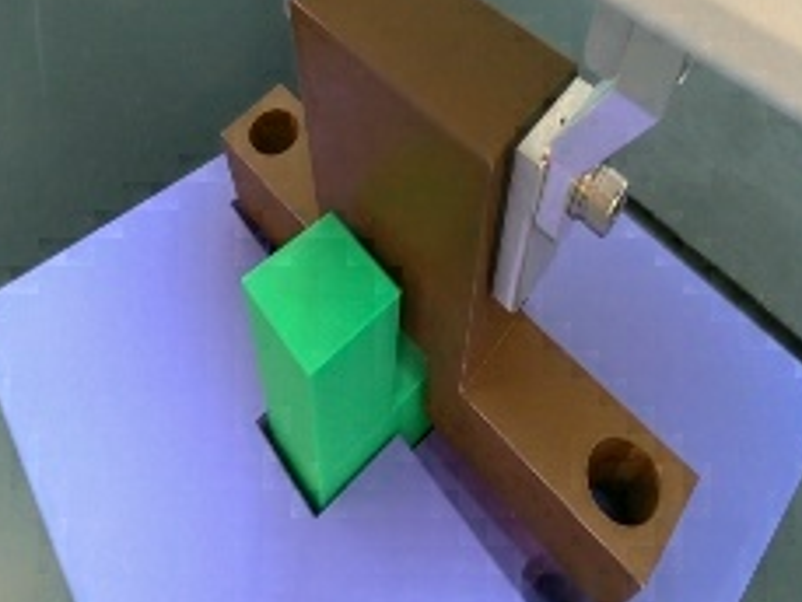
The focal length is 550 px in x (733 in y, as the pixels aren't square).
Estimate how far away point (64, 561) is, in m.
0.157
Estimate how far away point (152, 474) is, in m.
0.172
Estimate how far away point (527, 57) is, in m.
0.116
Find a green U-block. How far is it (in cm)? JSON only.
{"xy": [337, 372], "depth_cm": 14.0}
